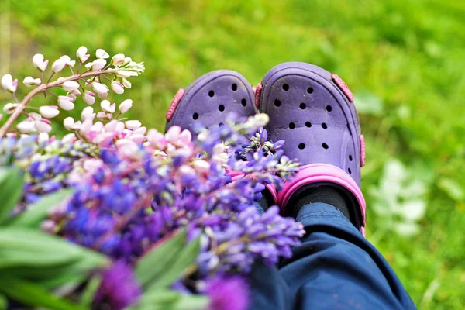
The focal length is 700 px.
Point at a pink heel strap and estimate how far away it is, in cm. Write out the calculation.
Pixel: (322, 177)
Edge pixels: (284, 183), (361, 191)
Size in pixels = √((361 - 284)² + (191 - 183)²) = 77 px
Physical size ≈ 6.2 cm
Depth = focal length × physical size / size in pixels = 700 × 6.2 / 77 = 56.4 cm
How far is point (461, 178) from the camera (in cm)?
75.0
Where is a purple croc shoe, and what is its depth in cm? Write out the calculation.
Pixel: (314, 127)
Edge pixels: (283, 63), (363, 234)
Size in pixels = √((363 - 283)² + (234 - 63)²) = 189 px
Physical size ≈ 17.1 cm
Depth = focal length × physical size / size in pixels = 700 × 17.1 / 189 = 63.3 cm
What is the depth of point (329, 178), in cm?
55.2
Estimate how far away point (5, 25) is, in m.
0.77
